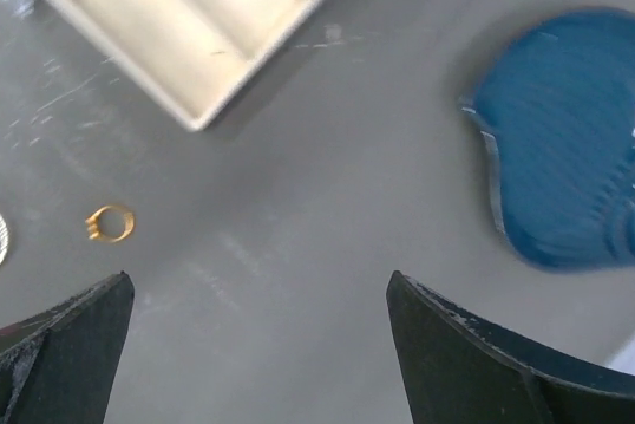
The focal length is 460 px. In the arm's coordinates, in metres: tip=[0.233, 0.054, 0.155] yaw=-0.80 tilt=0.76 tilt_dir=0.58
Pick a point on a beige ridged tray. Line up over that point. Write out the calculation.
Beige ridged tray: at (190, 14)
Spot straight below the gripper: (219, 229)
Offset right in the picture ≈ -0.016 m
Offset up in the picture ≈ 0.124 m
Picture right, in the arm's axes = (cos(yaw), sin(yaw)) = (cos(-0.80), sin(-0.80)) = (0.697, -0.717)
Picture up, in the arm's axes = (-sin(yaw), cos(yaw)) = (0.717, 0.697)
Move = offset right × picture right + offset up × picture up = -0.016 × (0.697, -0.717) + 0.124 × (0.717, 0.697) = (0.078, 0.098) m
New position = tip + move = (0.233, 0.054) + (0.078, 0.098) = (0.311, 0.152) m
Distance to move = √(0.078² + 0.098²) = 0.125 m
Already lined up (within 0.02 m)? 0.125 ≥ 0.02, so no
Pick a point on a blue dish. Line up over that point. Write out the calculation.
Blue dish: at (560, 106)
Spot straight below the gripper: (219, 229)
Offset right in the picture ≈ 0.219 m
Offset up in the picture ≈ 0.080 m
Picture right, in the arm's axes = (cos(yaw), sin(yaw)) = (cos(-0.80), sin(-0.80)) = (0.697, -0.717)
Picture up, in the arm's axes = (-sin(yaw), cos(yaw)) = (0.717, 0.697)
Move = offset right × picture right + offset up × picture up = 0.219 × (0.697, -0.717) + 0.080 × (0.717, 0.697) = (0.210, -0.101) m
New position = tip + move = (0.233, 0.054) + (0.210, -0.101) = (0.443, -0.047) m
Distance to move = √(0.210² + (-0.101)²) = 0.233 m
Already lined up (within 0.02 m)? 0.233 ≥ 0.02, so no
